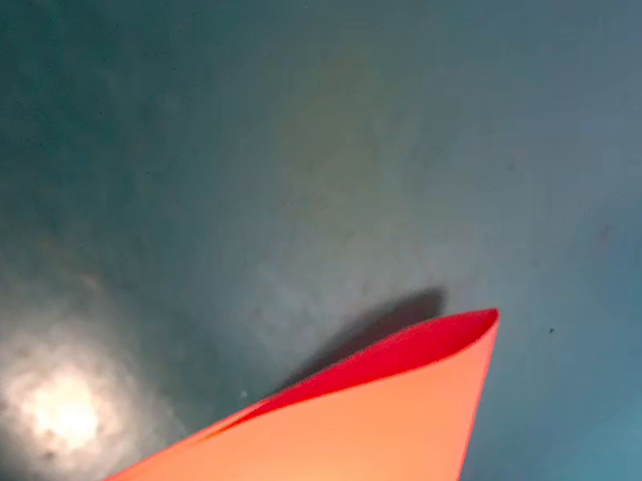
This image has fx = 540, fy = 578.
**Question:** Find how much deeper pixel (543,123) is than pixel (119,478) in this image.
[A] 1.1 in
[B] 1.7 in
**Answer:** B

**Question:** Find how much deeper pixel (544,182) is than pixel (259,353) in this image.
[A] 0.9 in
[B] 2.7 in
[C] 0.5 in
[D] 1.5 in
**Answer:** D

**Question:** Find how much deeper pixel (584,290) is than pixel (413,340) in this image.
[A] 0.9 in
[B] 0.6 in
[C] 1.3 in
[D] 2.0 in
**Answer:** D

**Question:** How much distance separates the camera from pixel (616,147)?
[A] 8.2 in
[B] 4.8 in
**Answer:** B

**Question:** how far is it pixel (544,182) to pixel (543,123)
In inches, please.
**Answer:** 0.5 in

